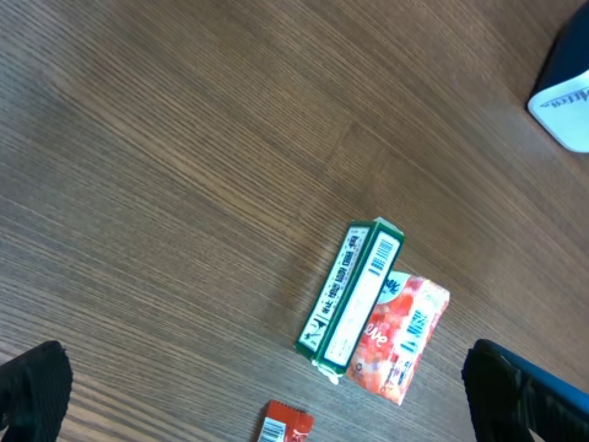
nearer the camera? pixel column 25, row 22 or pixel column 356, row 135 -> I'd say pixel column 25, row 22.
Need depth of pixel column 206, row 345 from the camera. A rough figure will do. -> Somewhere near 0.24 metres.
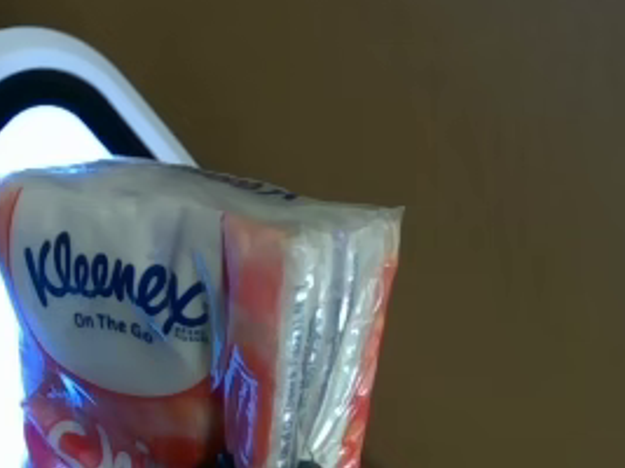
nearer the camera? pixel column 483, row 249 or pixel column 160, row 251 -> I'd say pixel column 160, row 251.
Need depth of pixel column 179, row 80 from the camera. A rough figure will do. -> Somewhere near 0.23 metres.
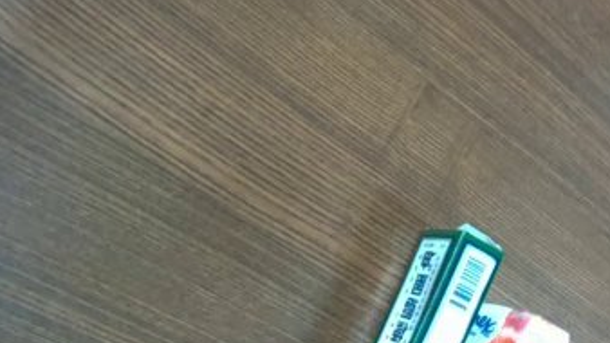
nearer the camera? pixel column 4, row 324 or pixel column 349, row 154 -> I'd say pixel column 4, row 324.
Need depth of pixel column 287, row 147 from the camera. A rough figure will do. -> Somewhere near 0.25 metres.
